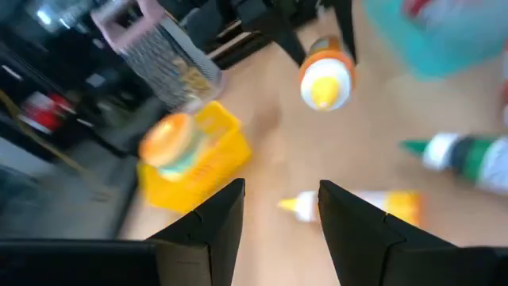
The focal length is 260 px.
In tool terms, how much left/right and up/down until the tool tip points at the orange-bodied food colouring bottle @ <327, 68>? Move 2.9 centimeters to the right and 4.7 centimeters up.
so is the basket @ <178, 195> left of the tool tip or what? yes
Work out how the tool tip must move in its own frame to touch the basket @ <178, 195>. The hand-frame displacement from the fingertips to the basket @ <178, 195> is 10.8 centimeters to the left, 11.5 centimeters down and 18.6 centimeters forward.
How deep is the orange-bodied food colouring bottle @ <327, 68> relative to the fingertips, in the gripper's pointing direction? Roughly 5.1 centimeters.
